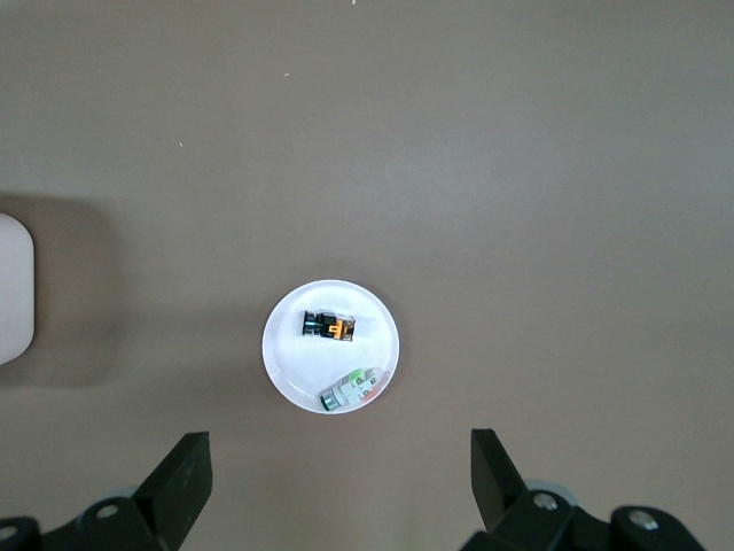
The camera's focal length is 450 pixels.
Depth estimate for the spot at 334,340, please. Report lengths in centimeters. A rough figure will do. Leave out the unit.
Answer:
61
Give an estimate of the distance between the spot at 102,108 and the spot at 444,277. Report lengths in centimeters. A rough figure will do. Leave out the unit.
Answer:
51
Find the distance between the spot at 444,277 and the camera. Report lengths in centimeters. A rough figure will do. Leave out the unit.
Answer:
61
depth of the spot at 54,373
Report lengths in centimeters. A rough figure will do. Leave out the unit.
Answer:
61
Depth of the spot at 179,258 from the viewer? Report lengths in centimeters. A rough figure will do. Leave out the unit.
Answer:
60
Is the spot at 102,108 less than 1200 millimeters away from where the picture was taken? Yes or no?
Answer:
Yes
